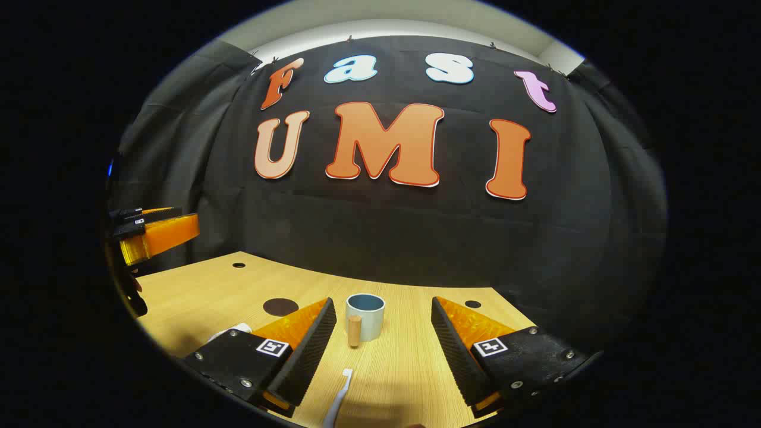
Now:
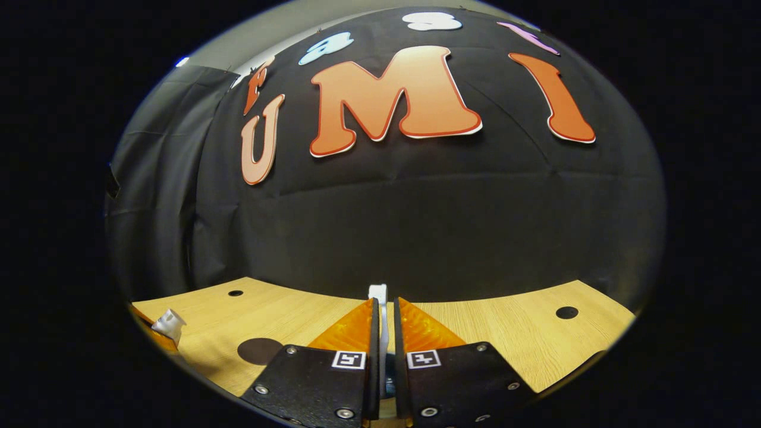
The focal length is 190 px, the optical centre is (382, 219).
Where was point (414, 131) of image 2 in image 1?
[397, 178]
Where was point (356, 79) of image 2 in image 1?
[369, 124]
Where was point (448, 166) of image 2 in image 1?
[410, 203]
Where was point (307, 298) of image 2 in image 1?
[300, 270]
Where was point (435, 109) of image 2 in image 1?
[414, 166]
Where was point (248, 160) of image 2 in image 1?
[263, 156]
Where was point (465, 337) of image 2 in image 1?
[403, 305]
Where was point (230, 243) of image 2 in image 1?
[230, 221]
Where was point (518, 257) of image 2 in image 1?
[442, 261]
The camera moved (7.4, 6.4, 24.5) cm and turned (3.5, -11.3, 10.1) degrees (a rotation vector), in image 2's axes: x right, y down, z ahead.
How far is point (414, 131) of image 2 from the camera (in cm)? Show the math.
Match in image 1: (397, 178)
Lens distortion: too large to triangulate
Depth by eye ≈ 32.4 cm
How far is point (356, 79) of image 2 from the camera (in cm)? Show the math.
Match in image 1: (369, 124)
Lens distortion: too large to triangulate
Depth by eye ≈ 33.2 cm
